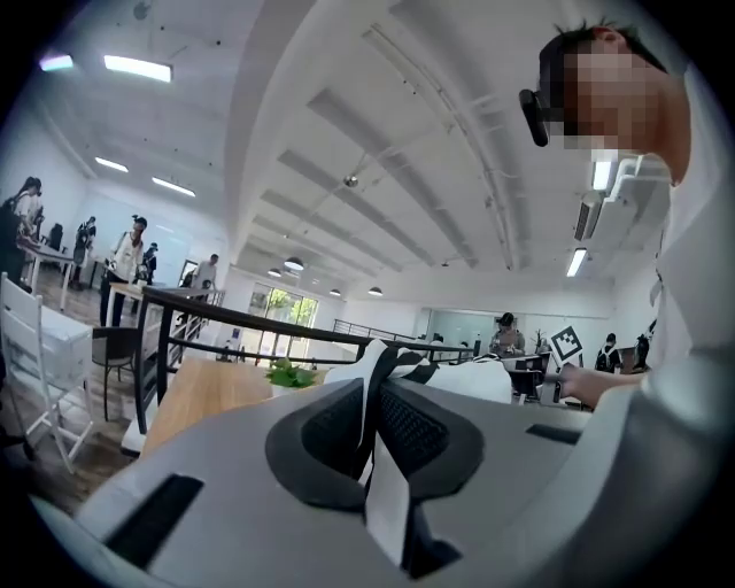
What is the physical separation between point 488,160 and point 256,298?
744.0cm

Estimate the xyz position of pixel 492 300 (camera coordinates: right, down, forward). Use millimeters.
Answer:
(3655, 199, 4538)

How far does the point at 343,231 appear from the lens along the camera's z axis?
16.909 feet

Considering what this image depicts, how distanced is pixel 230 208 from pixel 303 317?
5329mm

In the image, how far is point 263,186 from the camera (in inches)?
130.34

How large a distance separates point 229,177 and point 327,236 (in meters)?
4.144

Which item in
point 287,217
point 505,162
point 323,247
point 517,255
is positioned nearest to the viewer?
point 505,162

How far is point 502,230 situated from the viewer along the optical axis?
283.8cm

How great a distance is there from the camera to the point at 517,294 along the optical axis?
4.054 meters

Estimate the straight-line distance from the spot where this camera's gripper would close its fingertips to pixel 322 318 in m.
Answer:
7.042

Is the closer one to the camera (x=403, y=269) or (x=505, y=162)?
(x=505, y=162)

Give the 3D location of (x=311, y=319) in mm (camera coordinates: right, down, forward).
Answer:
(-2320, 1067, 6809)

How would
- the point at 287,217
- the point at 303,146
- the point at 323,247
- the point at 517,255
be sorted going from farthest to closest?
the point at 323,247 → the point at 287,217 → the point at 517,255 → the point at 303,146

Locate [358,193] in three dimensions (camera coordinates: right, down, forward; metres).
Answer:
(-0.221, -2.190, 3.483)

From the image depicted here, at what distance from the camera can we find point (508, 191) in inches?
82.18

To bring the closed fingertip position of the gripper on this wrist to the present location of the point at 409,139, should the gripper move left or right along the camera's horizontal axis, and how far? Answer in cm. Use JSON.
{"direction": "right", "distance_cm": 56.3}

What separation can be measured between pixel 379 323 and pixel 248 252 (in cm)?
578.2

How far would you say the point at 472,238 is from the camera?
12.761ft

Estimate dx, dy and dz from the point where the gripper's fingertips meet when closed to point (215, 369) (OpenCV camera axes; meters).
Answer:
(-0.779, 0.327, 0.553)

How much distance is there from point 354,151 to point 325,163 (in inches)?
26.85

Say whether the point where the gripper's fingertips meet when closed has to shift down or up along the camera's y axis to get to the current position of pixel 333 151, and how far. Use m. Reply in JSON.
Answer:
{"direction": "up", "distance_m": 2.480}

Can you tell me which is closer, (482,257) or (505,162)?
(505,162)

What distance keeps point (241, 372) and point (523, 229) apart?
472.6cm

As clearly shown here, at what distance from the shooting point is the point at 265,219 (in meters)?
4.773

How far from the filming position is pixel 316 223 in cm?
460.1

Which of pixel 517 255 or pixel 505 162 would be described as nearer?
pixel 505 162

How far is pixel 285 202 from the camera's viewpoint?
13.161ft
